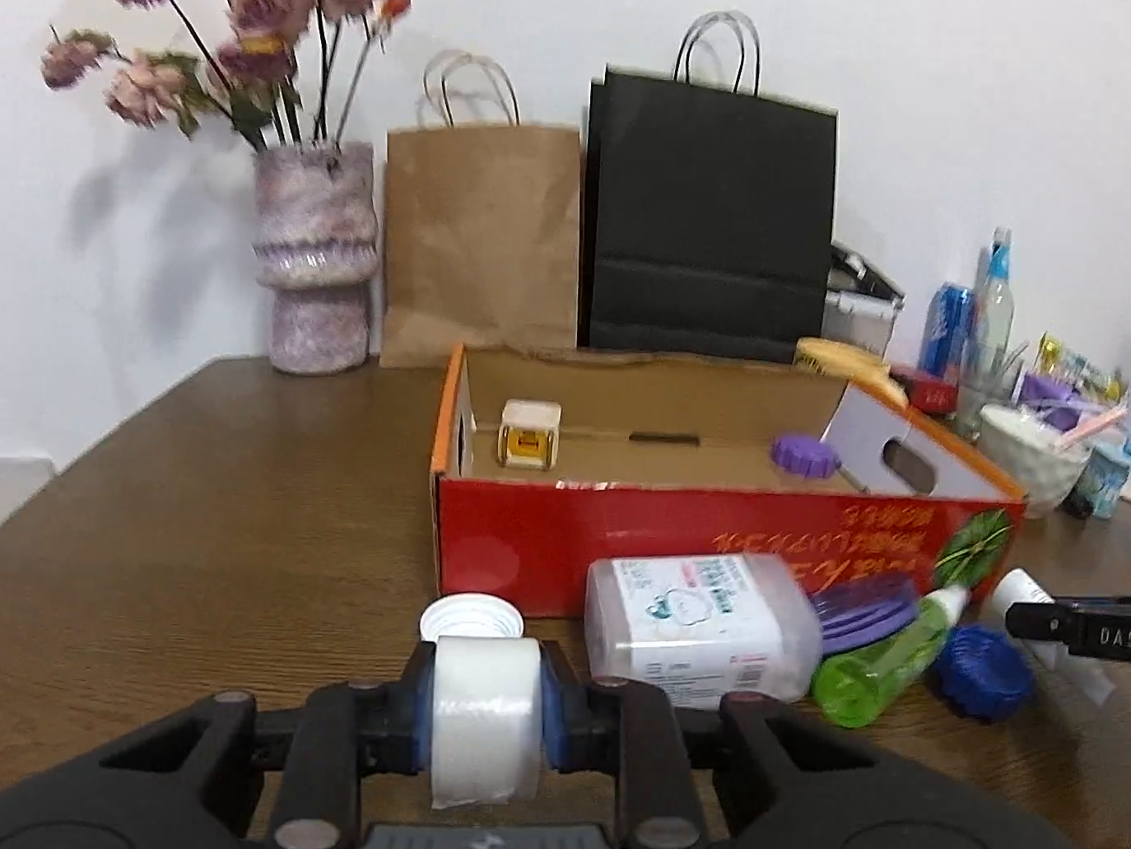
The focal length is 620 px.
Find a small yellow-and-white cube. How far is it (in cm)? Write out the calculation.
Pixel: (531, 436)
Edge pixels: (498, 431), (559, 437)
Size in the image = sqrt((559 - 498)^2 + (437 - 431)^2) = 61 px
Real size: about 4.0 cm
Distance from the camera = focal length * real size / size in the image = 620 * 4.0 / 61 = 40.7 cm
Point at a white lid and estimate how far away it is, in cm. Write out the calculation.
Pixel: (471, 617)
Edge pixels: (419, 619), (520, 613)
Size in the image = sqrt((520 - 419)^2 + (619 - 613)^2) = 101 px
Real size: about 4.1 cm
Distance from the camera = focal length * real size / size in the image = 620 * 4.1 / 101 = 25.2 cm
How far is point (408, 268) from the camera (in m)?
0.613
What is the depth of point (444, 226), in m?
0.589
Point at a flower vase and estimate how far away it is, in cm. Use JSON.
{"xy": [317, 257], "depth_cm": 54.2}
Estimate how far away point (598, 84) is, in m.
0.497
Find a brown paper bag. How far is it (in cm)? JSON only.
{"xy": [481, 236], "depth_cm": 58.4}
